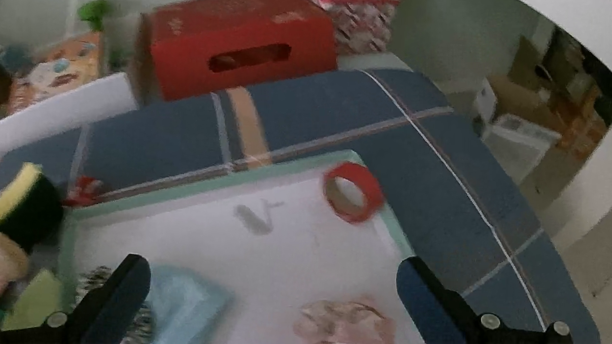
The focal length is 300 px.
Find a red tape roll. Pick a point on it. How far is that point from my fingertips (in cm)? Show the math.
Where the fingertips would meet: pixel (272, 251), depth ~ 12.9 cm
Red tape roll: pixel (349, 171), depth ~ 24.4 cm
Forward = object depth - fingertip depth = 24.4 - 12.9 = 11.5 cm
Right of the fingertips ~ 6.6 cm
Down from the fingertips ~ -3.6 cm
Distance = sqrt(forward**2 + right**2 + down**2) = sqrt(11.5**2 + 6.6**2 + (-3.6)**2) = 13.7 cm
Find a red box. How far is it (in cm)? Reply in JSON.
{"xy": [237, 38], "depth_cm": 46.8}
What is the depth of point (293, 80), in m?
0.424
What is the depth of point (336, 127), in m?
0.350
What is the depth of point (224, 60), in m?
0.481
